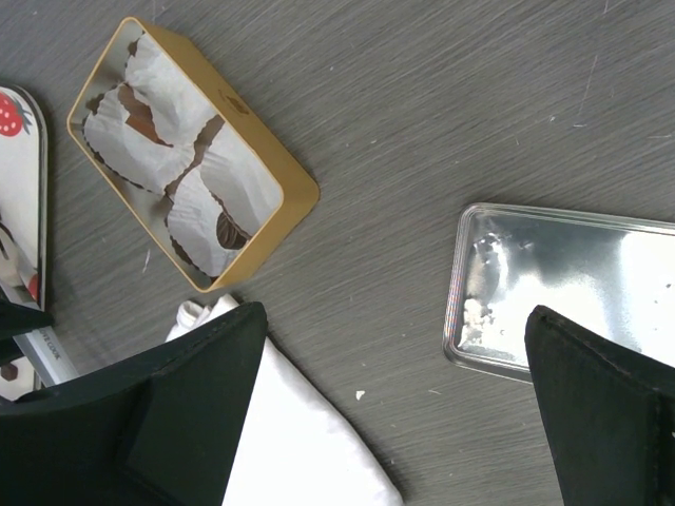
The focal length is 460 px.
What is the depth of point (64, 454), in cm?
6.2
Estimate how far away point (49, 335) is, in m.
0.45
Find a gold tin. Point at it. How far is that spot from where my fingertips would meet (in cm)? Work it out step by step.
Where the fingertips would meet: at (391, 314), depth ≈ 14.9 cm
Gold tin: at (275, 174), depth ≈ 31.9 cm
Ahead = object depth - fingertip depth = 31.9 - 14.9 = 17.0 cm
Right of the fingertips ≈ -8.4 cm
Down from the fingertips ≈ -7.7 cm
Distance = √(ahead² + right² + down²) = √(17.0² + (-8.4)² + (-7.7)²) = 20.5 cm
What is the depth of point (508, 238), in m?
0.32
